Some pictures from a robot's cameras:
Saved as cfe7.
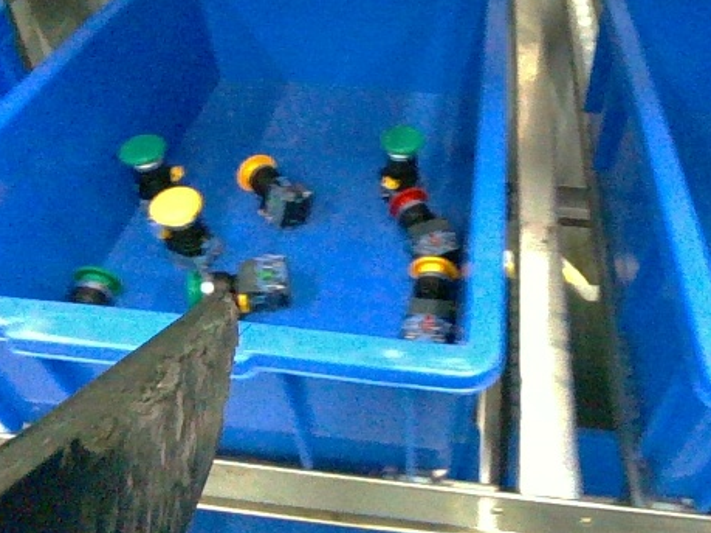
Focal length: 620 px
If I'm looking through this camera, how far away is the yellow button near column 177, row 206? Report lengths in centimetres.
48.5
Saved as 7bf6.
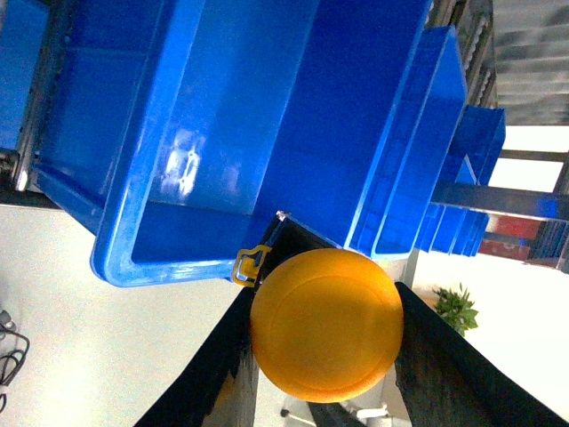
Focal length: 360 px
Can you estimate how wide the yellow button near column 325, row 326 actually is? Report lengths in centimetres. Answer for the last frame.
3.3
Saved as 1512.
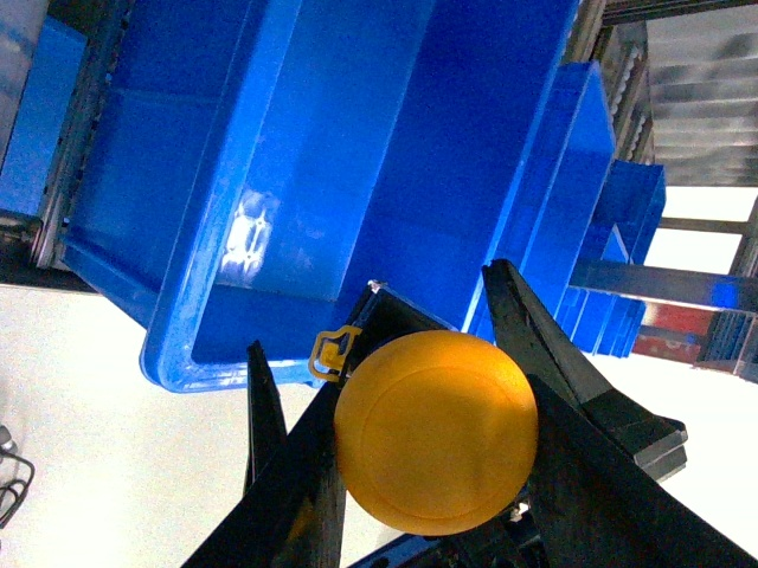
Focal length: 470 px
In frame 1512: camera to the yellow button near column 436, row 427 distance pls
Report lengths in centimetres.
8.1
